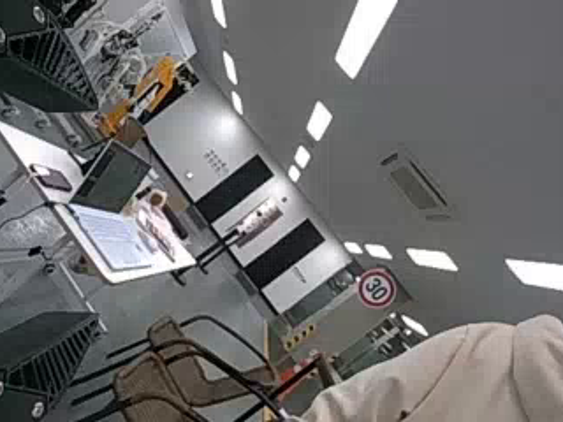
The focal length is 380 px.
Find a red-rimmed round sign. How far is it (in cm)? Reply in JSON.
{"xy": [377, 285], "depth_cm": 460.5}
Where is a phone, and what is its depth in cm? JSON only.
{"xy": [51, 178], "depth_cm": 114.0}
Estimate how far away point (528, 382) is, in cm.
60.1
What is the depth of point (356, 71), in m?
3.425
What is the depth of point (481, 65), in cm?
229.0
